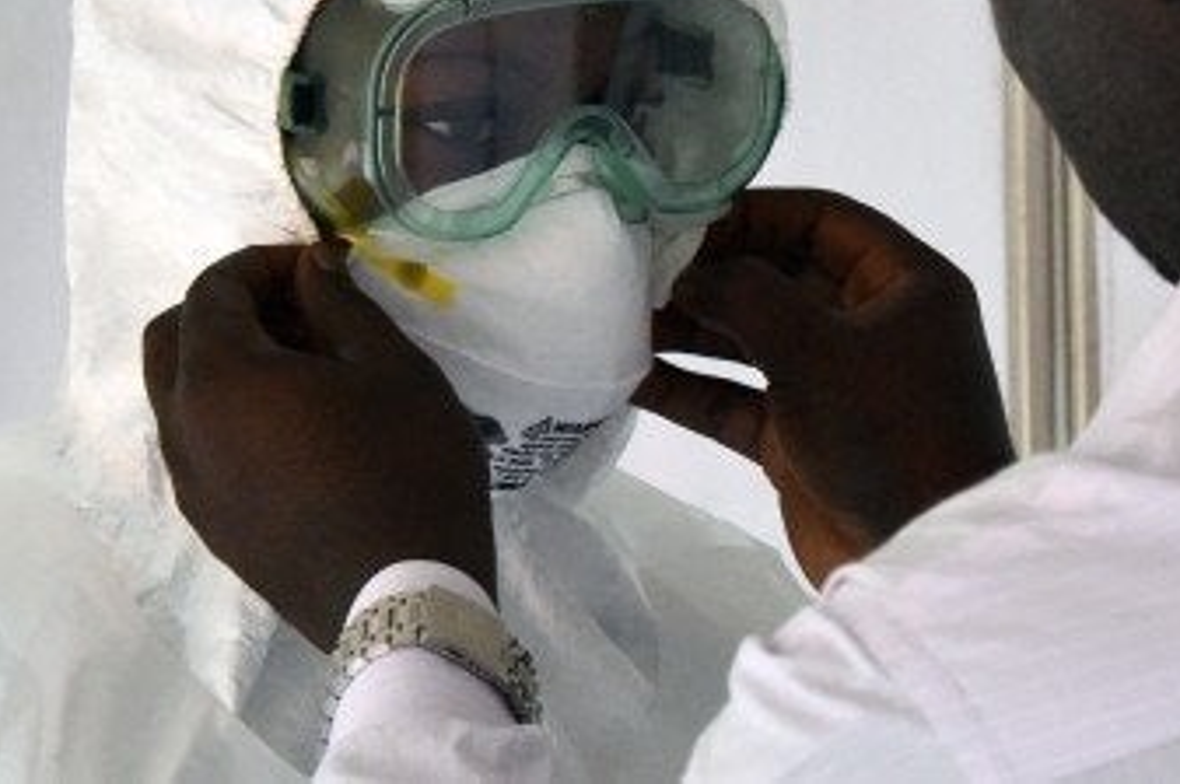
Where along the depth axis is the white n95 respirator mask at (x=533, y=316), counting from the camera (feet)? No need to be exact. ~5ft
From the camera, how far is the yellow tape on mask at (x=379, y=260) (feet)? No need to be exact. ~5ft
